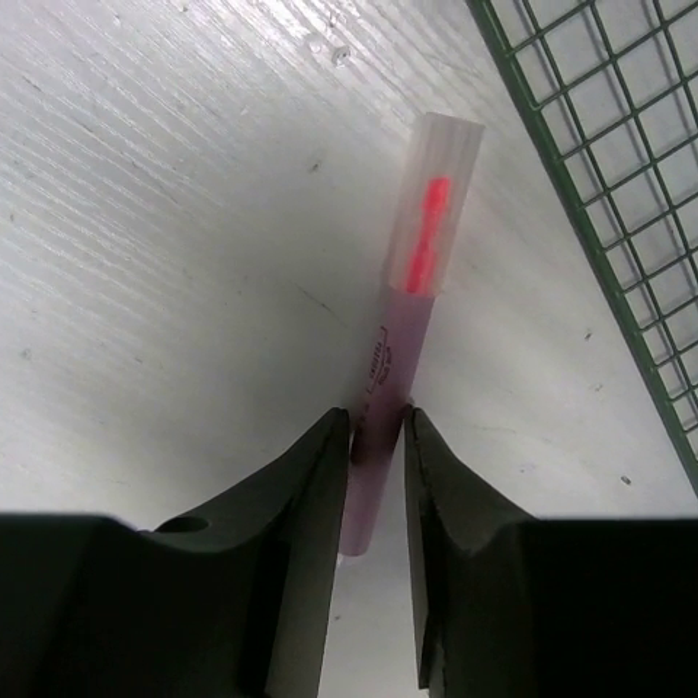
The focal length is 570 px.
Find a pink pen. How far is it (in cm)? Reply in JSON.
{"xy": [445, 141], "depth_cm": 12.6}
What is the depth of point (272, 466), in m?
0.10
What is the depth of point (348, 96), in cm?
12.0
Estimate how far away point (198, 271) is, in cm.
12.9
